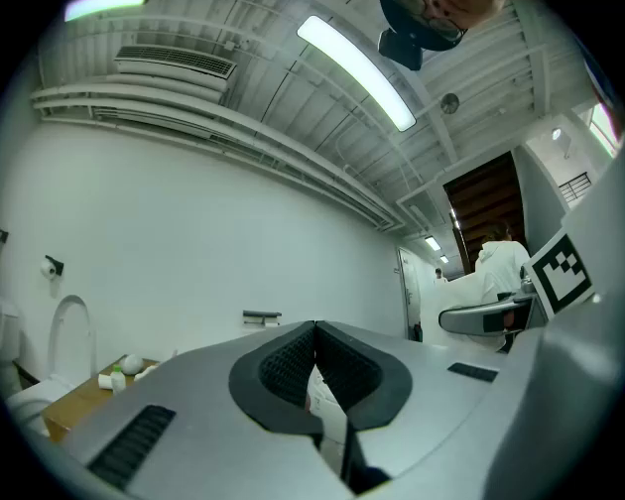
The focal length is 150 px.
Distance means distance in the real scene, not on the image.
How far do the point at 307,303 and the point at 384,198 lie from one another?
7.631ft

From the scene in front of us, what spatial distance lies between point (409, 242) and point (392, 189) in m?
2.274

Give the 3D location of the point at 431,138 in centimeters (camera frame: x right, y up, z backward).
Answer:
(154.2, 145.6, -136.6)

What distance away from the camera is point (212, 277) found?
102.5 cm

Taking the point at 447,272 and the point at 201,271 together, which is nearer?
the point at 201,271

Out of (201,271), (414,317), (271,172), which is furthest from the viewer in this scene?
(414,317)

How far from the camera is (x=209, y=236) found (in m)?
1.092

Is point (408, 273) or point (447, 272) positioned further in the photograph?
point (447, 272)

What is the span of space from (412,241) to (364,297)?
3.218m

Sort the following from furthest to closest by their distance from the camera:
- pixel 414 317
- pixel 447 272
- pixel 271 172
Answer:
1. pixel 447 272
2. pixel 414 317
3. pixel 271 172

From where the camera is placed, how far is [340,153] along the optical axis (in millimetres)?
1759

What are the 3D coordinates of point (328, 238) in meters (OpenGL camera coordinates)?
(0.211, 0.148, -1.922)

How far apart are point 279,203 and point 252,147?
68.4cm

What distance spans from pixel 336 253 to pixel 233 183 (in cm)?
145.6

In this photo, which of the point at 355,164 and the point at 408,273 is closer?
the point at 355,164

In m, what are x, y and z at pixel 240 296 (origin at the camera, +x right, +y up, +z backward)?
(-0.578, -0.372, -1.113)

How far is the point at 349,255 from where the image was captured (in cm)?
208.6

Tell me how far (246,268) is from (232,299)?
27.8 cm

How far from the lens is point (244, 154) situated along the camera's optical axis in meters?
1.453

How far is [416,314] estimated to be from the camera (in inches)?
117.39

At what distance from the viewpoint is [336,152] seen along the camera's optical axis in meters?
1.742

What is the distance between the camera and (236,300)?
3.554 ft

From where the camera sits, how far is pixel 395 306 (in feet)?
8.275
